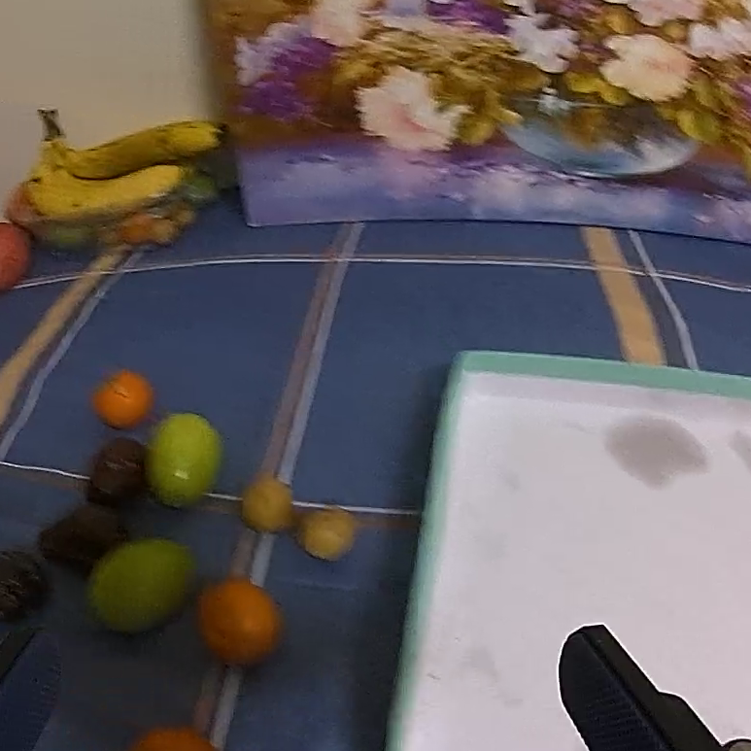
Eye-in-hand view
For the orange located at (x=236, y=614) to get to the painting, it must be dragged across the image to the right.
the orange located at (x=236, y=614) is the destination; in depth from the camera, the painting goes closer
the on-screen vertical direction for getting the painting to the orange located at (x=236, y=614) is down
